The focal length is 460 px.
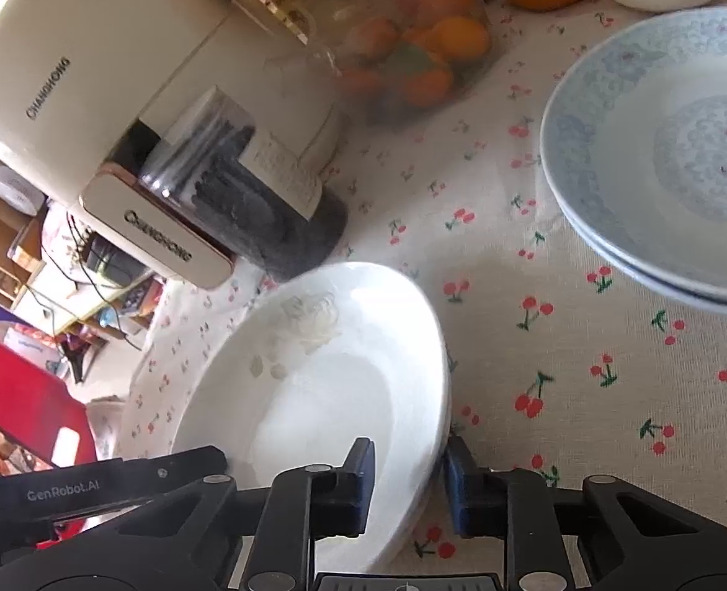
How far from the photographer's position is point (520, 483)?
8.2cm

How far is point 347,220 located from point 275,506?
22.5 centimetres

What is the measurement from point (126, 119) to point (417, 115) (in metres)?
0.20

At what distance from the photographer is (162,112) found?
0.26 meters

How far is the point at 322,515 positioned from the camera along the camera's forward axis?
0.09m

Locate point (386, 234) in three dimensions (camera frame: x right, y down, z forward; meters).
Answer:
(0.012, -0.034, 0.254)

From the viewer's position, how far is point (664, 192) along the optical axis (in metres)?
0.15

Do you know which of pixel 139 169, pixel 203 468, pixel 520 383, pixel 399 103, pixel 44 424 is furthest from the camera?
pixel 44 424

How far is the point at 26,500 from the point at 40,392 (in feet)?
1.34

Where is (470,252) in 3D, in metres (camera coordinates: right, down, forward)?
(0.048, -0.020, 0.207)

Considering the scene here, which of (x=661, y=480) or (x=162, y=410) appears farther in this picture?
(x=162, y=410)

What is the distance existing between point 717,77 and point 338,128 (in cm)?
26.0

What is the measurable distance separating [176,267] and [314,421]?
15.8 cm

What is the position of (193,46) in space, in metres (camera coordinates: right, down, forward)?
(-0.110, -0.159, 0.251)

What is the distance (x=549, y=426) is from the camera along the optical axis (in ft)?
0.47

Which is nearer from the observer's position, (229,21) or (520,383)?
(520,383)

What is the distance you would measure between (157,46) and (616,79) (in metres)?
0.26

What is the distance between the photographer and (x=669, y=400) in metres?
0.12

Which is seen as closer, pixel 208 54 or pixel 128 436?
pixel 208 54

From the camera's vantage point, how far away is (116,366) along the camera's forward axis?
1321mm

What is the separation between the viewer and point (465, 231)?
0.22 metres

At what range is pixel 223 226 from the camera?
0.26 meters

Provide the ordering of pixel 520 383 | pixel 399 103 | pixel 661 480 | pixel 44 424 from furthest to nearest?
1. pixel 44 424
2. pixel 399 103
3. pixel 520 383
4. pixel 661 480
